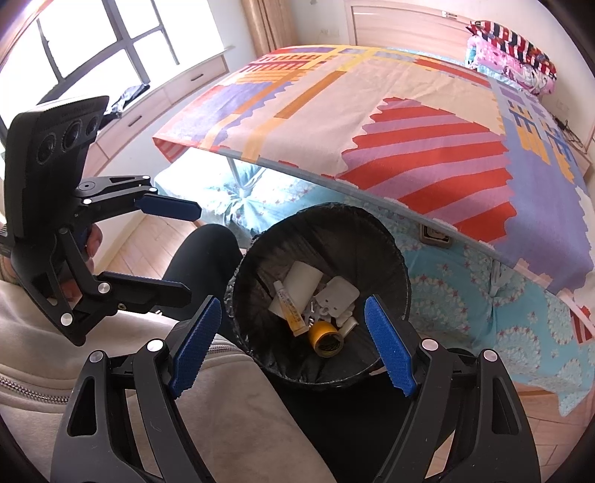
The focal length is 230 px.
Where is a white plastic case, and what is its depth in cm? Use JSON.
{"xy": [337, 295], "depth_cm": 36.9}
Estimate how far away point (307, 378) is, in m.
0.23
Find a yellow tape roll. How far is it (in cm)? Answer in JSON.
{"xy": [325, 340], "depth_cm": 32.8}
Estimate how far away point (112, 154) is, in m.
0.98
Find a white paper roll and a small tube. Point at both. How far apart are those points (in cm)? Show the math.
White paper roll: pixel (301, 277), depth ≈ 37.1 cm
Small tube: pixel (288, 308), depth ≈ 34.9 cm
Difference in the image plane ≈ 5.2 cm
Depth difference = 37.1 − 34.9 = 2.2 cm
Distance = √(difference in the image plane² + depth difference²) = √(5.2² + 2.2²) = 5.6 cm
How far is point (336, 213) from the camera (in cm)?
30.7
